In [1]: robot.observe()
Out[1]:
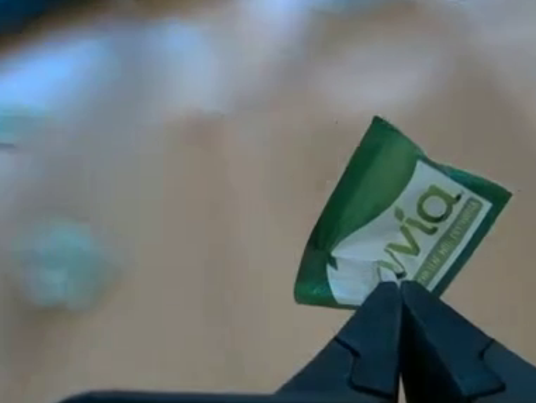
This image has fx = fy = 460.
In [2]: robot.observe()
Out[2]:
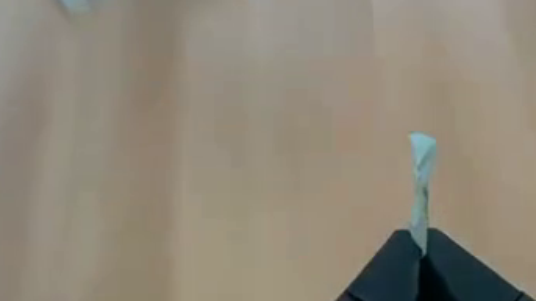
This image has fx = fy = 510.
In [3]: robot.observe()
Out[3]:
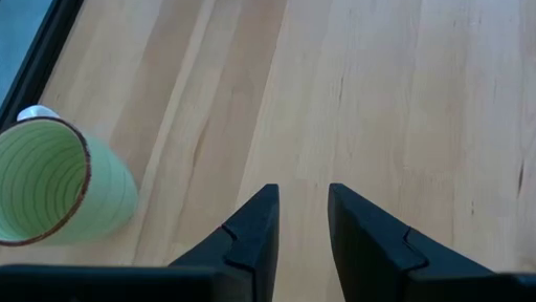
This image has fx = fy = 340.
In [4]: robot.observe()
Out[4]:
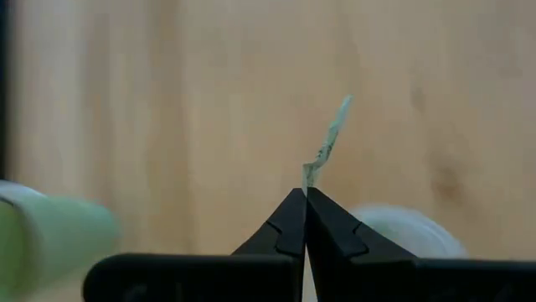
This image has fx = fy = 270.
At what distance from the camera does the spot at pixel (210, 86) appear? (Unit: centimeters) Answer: 30.4
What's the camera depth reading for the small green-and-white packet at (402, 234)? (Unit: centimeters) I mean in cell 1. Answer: 11.9
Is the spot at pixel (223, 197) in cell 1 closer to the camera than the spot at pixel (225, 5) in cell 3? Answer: Yes.
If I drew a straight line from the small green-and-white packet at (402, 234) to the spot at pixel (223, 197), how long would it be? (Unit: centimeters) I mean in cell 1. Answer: 13.3
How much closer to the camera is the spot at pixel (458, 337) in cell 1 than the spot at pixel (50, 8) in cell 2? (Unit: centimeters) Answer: 36.8
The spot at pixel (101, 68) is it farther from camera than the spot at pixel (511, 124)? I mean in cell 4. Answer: Yes.
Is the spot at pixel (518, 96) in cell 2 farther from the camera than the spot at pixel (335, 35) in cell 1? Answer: Yes.
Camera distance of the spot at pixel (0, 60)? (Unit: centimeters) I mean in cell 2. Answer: 42.5
